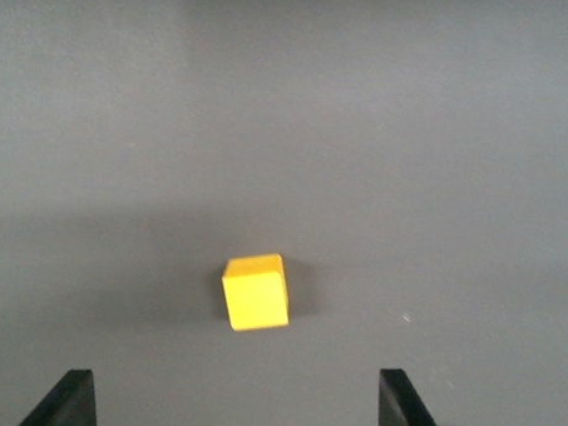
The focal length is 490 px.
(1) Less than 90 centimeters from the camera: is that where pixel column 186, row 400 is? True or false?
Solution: true
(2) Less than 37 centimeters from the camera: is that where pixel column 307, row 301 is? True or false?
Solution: false
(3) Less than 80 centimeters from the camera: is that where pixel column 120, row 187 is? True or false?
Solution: true
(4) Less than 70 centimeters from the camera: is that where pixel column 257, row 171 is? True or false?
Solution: true
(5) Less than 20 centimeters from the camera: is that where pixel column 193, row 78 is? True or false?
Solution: false
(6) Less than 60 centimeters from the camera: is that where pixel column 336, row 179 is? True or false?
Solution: true
